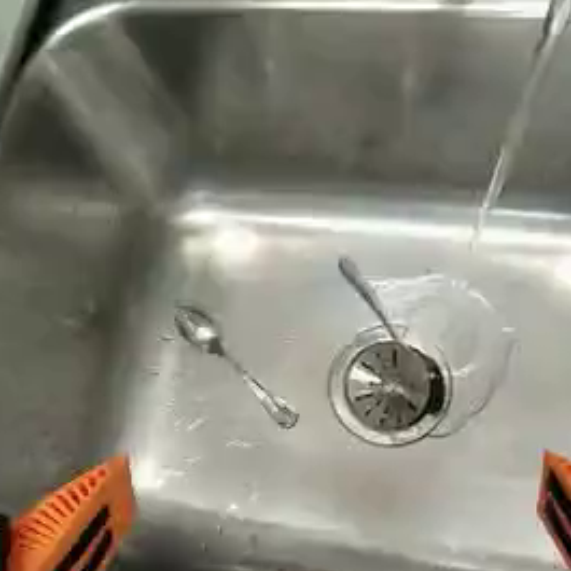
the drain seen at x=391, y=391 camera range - 18.9 inches
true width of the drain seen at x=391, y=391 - 4.4 inches
